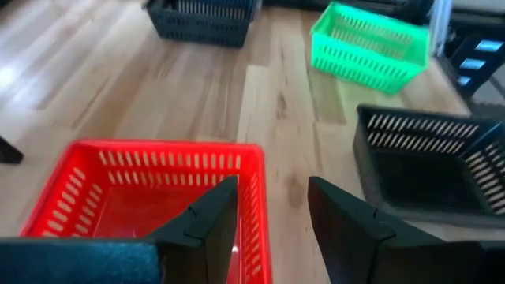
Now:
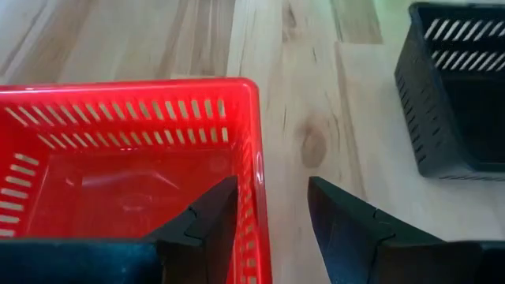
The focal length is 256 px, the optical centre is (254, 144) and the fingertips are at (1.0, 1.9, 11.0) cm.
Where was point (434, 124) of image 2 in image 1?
[372, 179]
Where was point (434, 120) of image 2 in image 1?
[371, 177]
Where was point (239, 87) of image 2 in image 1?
[249, 148]
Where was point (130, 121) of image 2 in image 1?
[171, 167]
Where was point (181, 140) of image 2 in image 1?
[205, 182]
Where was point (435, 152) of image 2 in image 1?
[373, 197]
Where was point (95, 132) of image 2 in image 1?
[147, 173]
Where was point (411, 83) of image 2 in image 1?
[361, 152]
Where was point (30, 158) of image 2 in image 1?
[99, 188]
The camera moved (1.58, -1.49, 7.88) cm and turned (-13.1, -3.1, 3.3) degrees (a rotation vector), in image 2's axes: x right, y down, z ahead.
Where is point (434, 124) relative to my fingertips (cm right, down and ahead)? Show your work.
Match in image 1: (372, 179)
Lens distortion: small
With the camera's turn undone = (372, 179) rotated by (13.1, 3.1, -3.3) degrees = (389, 113)
Shift in x = 389 - 434 = -45 px
Pixels from centre = 389 - 254 = 135 px
Depth = (focal length × move right - pixels from centre × move ahead) / shift = (256 × 1.58 - 135 × 7.88) / (-45) = (404.48 - 1063.8) / (-45) = -659.32 / (-45) = 14.7 cm
Right of the camera = (x - centre x) × depth / focal length = (434 - 254) × 14.7 / 256 = 10.3 cm
Down from the camera = (y - centre y) × depth / focal length = (124 - 144) × 14.7 / 256 = -1.1 cm
From the fingertips = (right, down, depth) - fingertips = (10.3, -1.1, 14.7) - (1.0, 1.9, 11.0) = (9.3, -3.0, 3.7) cm
Between the fingers? no
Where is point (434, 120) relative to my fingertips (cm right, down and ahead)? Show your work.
Match in image 1: (371, 177)
Lens distortion: small
With the camera's turn undone = (371, 177) rotated by (13.1, 3.1, -3.3) degrees = (388, 111)
Shift in x = 388 - 434 = -46 px
Pixels from centre = 388 - 254 = 134 px
Depth = (focal length × move right - pixels from centre × move ahead) / shift = (256 × 1.58 - 134 × 7.88) / (-46) = (404.48 - 1055.92) / (-46) = -651.44 / (-46) = 14.2 cm
Right of the camera ≈ 10.1 cm
Down from the camera ≈ -1.4 cm
From the fingertips = (right, down, depth) - fingertips = (10.1, -1.4, 14.2) - (1.0, 1.9, 11.0) = (9.1, -3.3, 3.2) cm
Between the fingers? no
